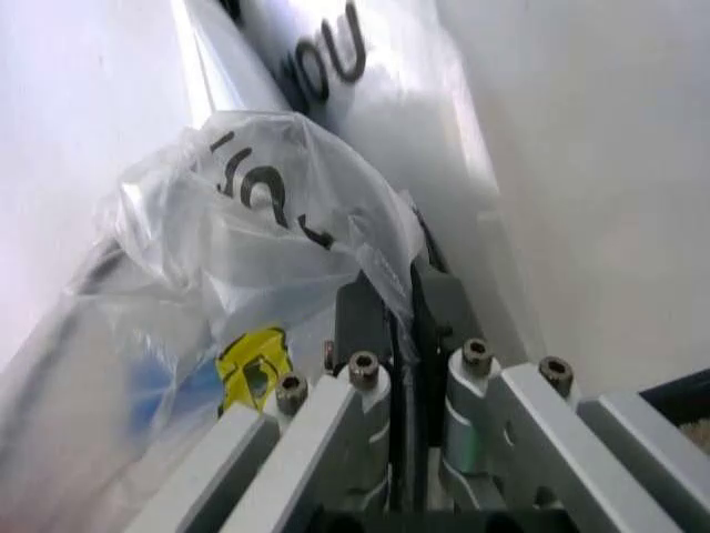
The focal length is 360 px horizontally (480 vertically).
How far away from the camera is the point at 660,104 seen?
10.81 inches

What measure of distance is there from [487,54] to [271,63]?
0.473 ft

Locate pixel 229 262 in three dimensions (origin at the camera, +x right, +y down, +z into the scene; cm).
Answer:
(-4.9, -0.2, 14.4)

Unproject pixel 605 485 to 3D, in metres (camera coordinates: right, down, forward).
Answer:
(0.041, 0.027, 0.057)

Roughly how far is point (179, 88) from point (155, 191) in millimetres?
209

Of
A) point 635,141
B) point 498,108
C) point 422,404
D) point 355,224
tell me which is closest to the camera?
point 422,404

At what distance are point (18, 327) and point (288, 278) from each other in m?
0.57

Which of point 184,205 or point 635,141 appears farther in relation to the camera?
point 635,141

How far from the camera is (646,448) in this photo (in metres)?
0.07

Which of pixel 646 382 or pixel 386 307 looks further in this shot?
pixel 646 382

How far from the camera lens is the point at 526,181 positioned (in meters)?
0.26

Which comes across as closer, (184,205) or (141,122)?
(184,205)

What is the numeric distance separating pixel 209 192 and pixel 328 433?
0.355ft

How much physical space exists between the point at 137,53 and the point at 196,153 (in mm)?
229

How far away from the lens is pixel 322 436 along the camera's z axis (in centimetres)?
7.0

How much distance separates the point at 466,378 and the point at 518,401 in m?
0.02

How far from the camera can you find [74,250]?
42.0 centimetres

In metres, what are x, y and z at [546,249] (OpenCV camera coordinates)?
(0.167, -0.012, 0.302)

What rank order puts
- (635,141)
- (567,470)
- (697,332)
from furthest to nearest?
(697,332) > (635,141) > (567,470)

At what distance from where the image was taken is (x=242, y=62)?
0.24 metres

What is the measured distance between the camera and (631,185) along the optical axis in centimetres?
30.1

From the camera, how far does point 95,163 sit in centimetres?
36.7

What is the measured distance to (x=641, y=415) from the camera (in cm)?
7.0
